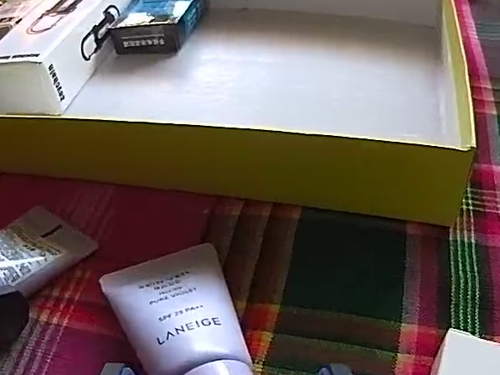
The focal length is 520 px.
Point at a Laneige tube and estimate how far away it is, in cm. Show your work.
Location: (188, 345)
Opposite edges: (147, 374), (244, 340)
Size in the image = √((244 − 147)² + (374 − 340)²) = 103 px
Real size ≈ 2.6 cm
Depth = focal length × real size ÷ size in the image = 520 × 2.6 ÷ 103 = 13.1 cm
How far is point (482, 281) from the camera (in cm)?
15.0
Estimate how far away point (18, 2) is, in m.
0.254
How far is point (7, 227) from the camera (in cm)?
17.8
